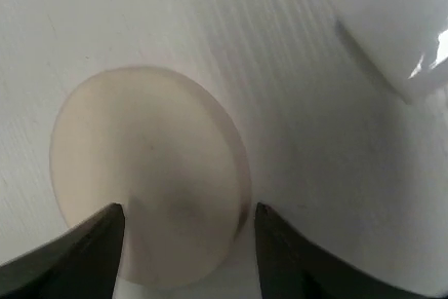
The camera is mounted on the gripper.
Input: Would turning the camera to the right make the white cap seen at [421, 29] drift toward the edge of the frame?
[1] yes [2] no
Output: [2]
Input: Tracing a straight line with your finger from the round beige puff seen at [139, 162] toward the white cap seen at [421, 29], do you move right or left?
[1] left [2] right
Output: [2]
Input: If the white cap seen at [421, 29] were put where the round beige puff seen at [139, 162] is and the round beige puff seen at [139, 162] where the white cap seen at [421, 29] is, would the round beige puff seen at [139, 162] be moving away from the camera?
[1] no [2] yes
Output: [1]
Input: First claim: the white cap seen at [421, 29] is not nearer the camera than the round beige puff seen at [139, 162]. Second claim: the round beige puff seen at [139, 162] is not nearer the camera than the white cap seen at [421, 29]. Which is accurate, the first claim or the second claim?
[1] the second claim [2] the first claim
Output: [1]
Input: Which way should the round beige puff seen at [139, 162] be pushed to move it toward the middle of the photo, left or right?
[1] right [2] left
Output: [1]
